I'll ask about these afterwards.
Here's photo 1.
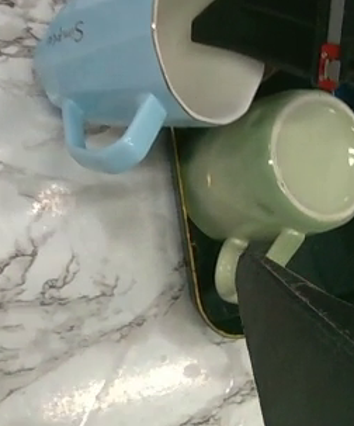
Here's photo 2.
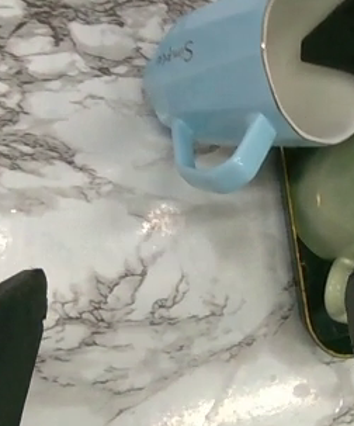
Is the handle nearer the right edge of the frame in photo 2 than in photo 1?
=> yes
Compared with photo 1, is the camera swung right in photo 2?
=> no
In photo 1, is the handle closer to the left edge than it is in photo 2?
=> yes
